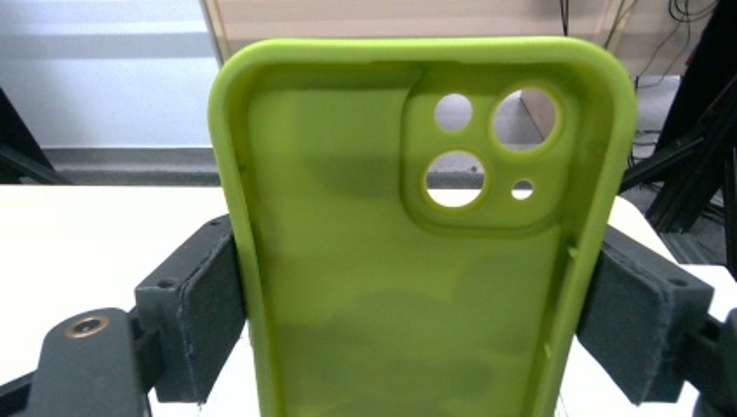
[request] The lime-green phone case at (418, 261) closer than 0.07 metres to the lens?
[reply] nope
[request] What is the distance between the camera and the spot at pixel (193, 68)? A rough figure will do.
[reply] 1.24 metres from the camera.
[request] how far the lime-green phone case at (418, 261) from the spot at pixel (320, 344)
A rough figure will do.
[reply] approx 0.03 metres
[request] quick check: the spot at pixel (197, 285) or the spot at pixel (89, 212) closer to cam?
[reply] The spot at pixel (197, 285) is nearer.
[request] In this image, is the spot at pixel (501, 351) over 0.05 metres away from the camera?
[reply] yep
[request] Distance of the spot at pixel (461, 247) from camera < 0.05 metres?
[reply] nope
